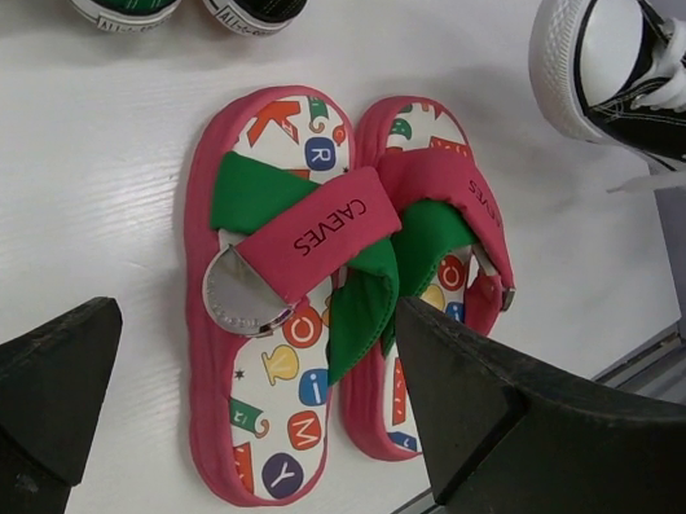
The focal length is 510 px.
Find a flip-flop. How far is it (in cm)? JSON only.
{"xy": [278, 215], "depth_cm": 26.9}
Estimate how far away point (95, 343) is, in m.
0.131
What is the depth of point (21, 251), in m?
0.265
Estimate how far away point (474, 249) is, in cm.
32.6
